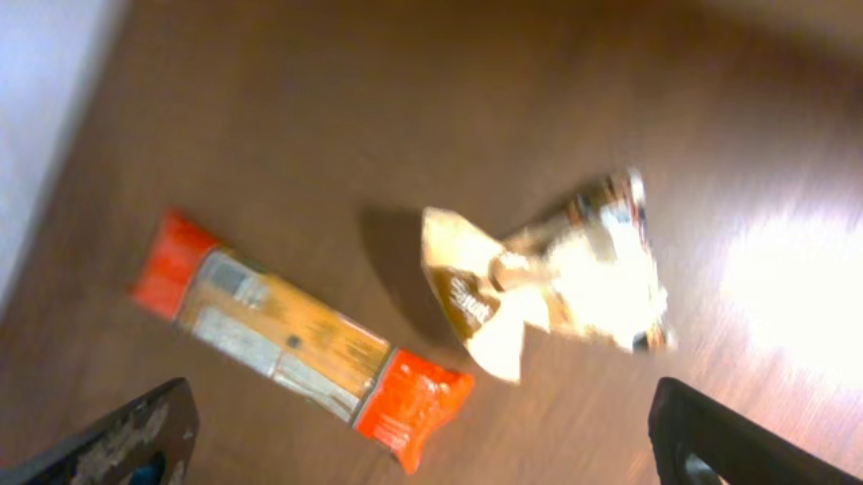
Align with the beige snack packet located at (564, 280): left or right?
right

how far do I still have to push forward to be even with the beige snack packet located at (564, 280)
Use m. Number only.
0.218

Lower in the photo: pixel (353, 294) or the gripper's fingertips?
the gripper's fingertips

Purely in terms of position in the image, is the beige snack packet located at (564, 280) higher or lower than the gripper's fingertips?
higher

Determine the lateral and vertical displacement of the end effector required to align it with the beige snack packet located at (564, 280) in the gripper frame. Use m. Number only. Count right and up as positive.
[0.102, -0.094]

